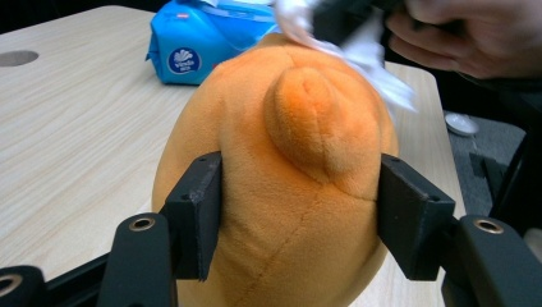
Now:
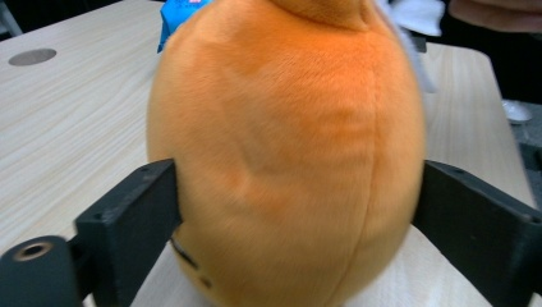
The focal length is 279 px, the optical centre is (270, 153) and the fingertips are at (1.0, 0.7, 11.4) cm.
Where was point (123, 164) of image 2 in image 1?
[116, 161]
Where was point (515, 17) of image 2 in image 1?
[435, 58]
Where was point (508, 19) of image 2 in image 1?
[429, 59]
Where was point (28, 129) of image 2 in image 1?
[18, 128]
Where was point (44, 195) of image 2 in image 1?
[41, 188]
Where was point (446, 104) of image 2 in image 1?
[399, 117]
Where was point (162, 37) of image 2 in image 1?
[150, 47]
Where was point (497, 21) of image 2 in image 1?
[422, 58]
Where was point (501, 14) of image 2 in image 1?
[425, 54]
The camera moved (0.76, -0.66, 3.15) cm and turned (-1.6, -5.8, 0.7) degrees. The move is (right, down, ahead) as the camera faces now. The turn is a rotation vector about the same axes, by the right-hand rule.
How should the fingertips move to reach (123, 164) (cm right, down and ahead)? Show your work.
In image 1: (116, 161)
Lens distortion: small
Corrected for the turn = (116, 161) rotated by (1.6, 5.8, -0.7) degrees = (151, 155)
Disparity in x = 151 − 123 = 28 px
Pixels from centre = 151 − 270 = -119 px
Depth = (focal length × move right − pixels from centre × move ahead) / disparity = (279 × 0.76 − (-119) × 3.15) / 28 = (212.04 − (-374.85)) / 28 = 586.89 / 28 = 21.0 cm
Right of the camera = (x − centre x) × depth / focal length = (123 − 270) × 21.0 / 279 = -11.1 cm
Down from the camera = (y − centre y) × depth / focal length = (164 − 153) × 21.0 / 279 = 0.8 cm
From the fingertips = (right, down, depth) − fingertips = (-11.1, 0.8, 21.0) − (1.0, 0.7, 11.4) = (-12.1, 0.1, 9.6) cm
Between the fingers? no
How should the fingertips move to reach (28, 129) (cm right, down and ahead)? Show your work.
In image 1: (18, 128)
Lens distortion: small
Corrected for the turn = (18, 128) rotated by (1.6, 5.8, -0.7) degrees = (64, 125)
Disparity in x = 64 − 28 = 36 px
Pixels from centre = 64 − 270 = -206 px
Depth = (focal length × move right − pixels from centre × move ahead) / disparity = (279 × 0.76 − (-206) × 3.15) / 36 = (212.04 − (-648.9)) / 36 = 860.94 / 36 = 23.9 cm
Right of the camera ≈ -21.0 cm
Down from the camera ≈ -2.1 cm
From the fingertips = (right, down, depth) − fingertips = (-21.0, -2.1, 23.9) − (1.0, 0.7, 11.4) = (-22.0, -2.8, 12.5) cm
Between the fingers? no
